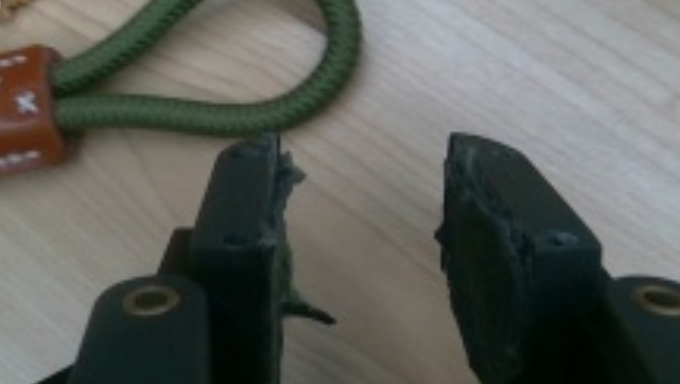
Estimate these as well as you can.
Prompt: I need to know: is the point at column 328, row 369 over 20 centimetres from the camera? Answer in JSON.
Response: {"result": false}

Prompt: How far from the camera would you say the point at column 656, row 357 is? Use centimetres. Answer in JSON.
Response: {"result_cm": 6.4}

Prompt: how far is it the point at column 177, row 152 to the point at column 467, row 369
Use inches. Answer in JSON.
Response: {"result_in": 2.7}

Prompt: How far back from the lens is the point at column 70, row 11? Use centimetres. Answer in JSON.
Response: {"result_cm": 14.3}

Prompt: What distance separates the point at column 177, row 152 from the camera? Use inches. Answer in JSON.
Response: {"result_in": 5.4}

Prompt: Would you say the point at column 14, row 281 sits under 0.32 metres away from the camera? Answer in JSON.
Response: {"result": true}

